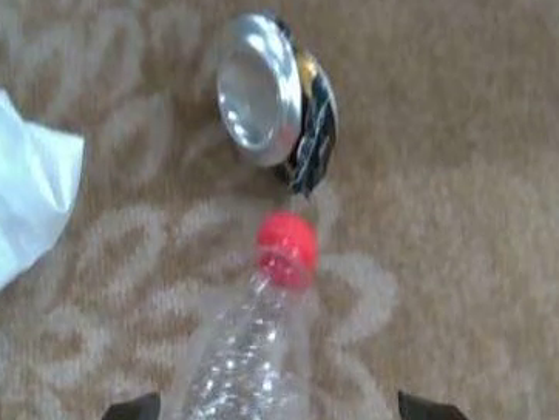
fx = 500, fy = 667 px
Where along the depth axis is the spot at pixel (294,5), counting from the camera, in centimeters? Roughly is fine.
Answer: 36cm.
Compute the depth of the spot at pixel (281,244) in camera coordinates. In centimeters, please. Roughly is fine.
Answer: 27cm.
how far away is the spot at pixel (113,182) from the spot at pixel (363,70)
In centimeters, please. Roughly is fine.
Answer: 18cm.
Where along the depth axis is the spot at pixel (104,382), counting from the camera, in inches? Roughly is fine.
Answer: 9in.
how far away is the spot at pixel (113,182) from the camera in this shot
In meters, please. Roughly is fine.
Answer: 0.28m.
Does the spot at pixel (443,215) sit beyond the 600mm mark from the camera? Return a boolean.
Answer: False
